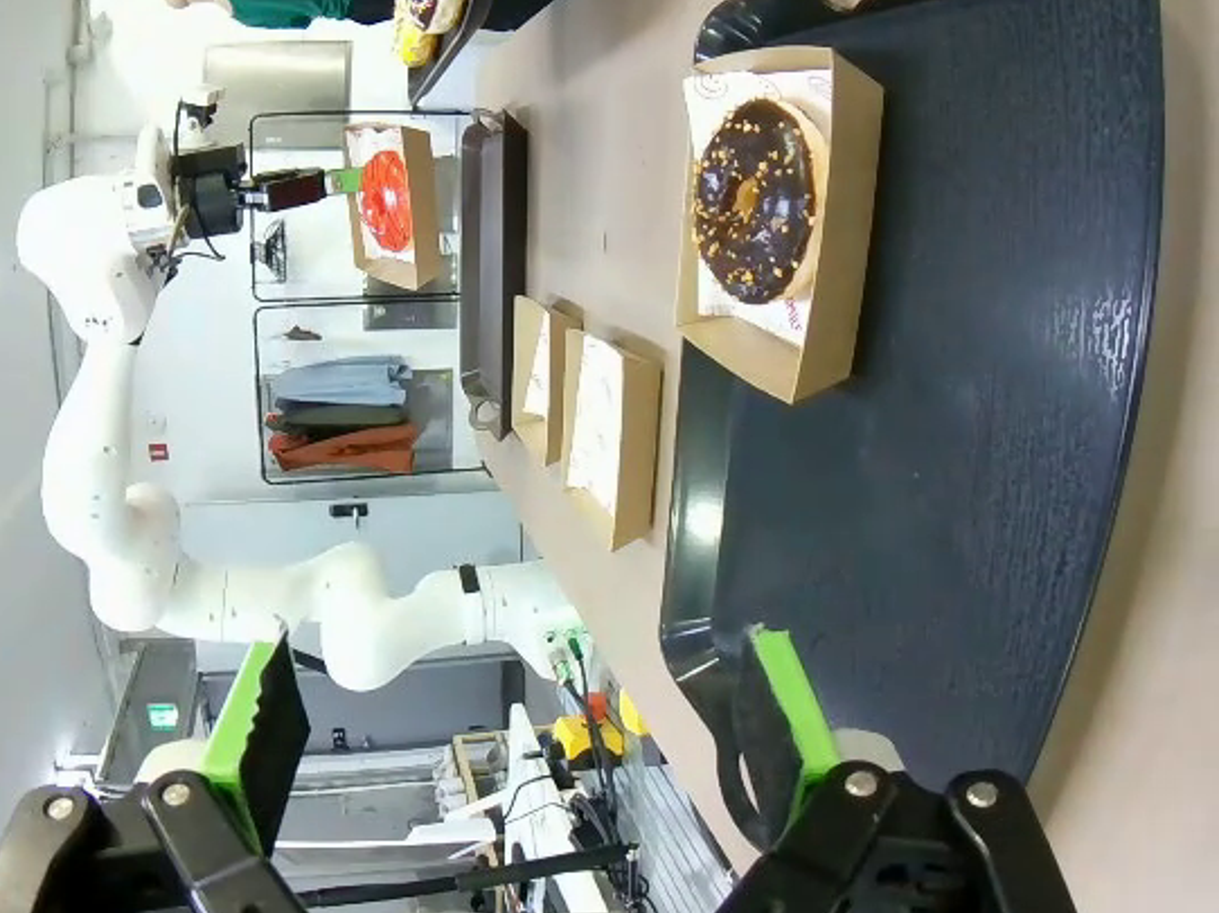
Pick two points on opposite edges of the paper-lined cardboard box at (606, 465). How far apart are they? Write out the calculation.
Actual size ≈ 14.8 cm
Opposite edges: (602, 537), (614, 345)
Apparent size = √((614 − 602)² + (537 − 345)²) = 192 px
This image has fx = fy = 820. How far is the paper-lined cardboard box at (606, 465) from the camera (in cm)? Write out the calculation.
Distance from the camera = focal length × actual size ÷ apparent size = 820 × 14.8 ÷ 192 = 63.2 cm
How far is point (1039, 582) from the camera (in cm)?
22.5
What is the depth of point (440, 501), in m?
4.635
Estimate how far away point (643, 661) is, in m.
0.591
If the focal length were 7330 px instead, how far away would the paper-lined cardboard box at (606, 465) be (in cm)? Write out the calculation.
Distance from the camera = focal length × actual size ÷ apparent size = 7330 × 14.8 ÷ 192 = 565.0 cm
